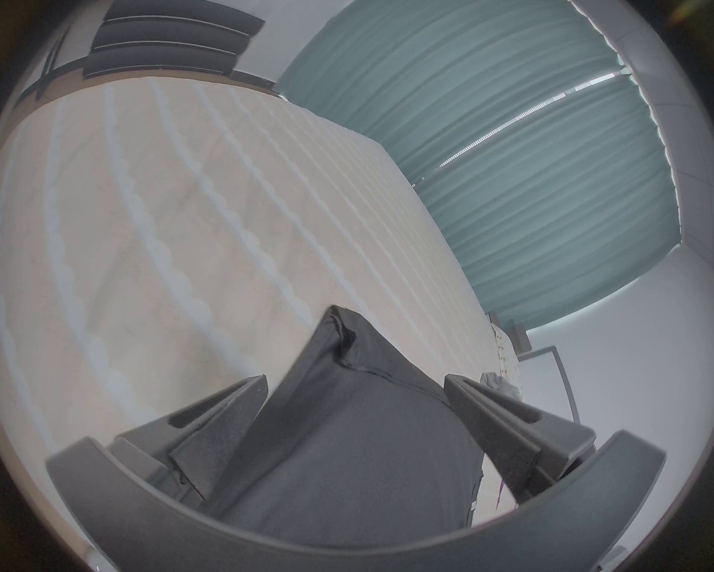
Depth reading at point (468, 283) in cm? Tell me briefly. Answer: Point (468, 283) lies at roughly 110.6 cm from the camera.
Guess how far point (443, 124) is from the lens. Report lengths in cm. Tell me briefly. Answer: The range from the camera to point (443, 124) is 102.4 cm.
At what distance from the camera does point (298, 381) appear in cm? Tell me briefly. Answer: Seen from the camera, point (298, 381) lies at a depth of 15.4 cm.
